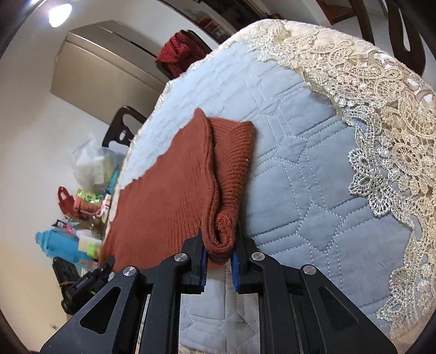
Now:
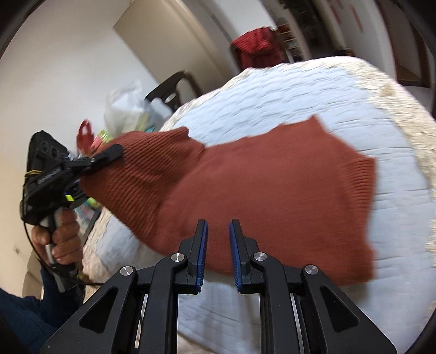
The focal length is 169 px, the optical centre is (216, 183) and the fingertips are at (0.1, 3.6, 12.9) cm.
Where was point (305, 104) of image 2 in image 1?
[206, 96]
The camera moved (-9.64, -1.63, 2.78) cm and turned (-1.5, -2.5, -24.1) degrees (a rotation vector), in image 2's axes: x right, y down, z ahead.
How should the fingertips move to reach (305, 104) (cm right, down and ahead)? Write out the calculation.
Match in image 1: (206, 96)
Lens distortion: too large to triangulate
Depth ~ 23.7 cm
Right of the camera ~ 15.4 cm
Down from the camera ~ -13.5 cm
Offset = (right, down, depth) - fingertips = (15.4, -13.5, 23.7) - (0.1, 3.6, 12.9) = (15.3, -17.1, 10.8) cm
If I closed now, would that point be between the fingertips? no
